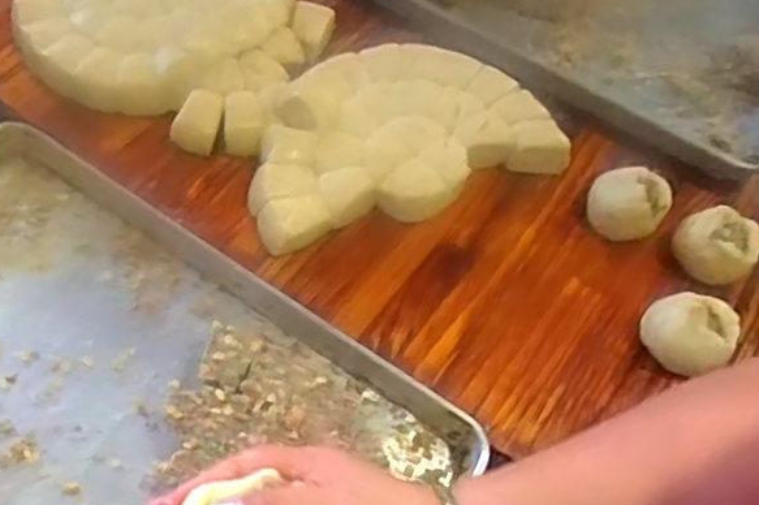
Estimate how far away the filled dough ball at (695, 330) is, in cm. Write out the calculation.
Endpoints: (638, 335), (740, 335)
Physical size: about 9.5 cm
Size in the image = 740 - 638 = 102 px
Focal length: about 760 px
Depth = focal length * physical size / size in the image = 760 * 9.5 / 102 = 70.8 cm
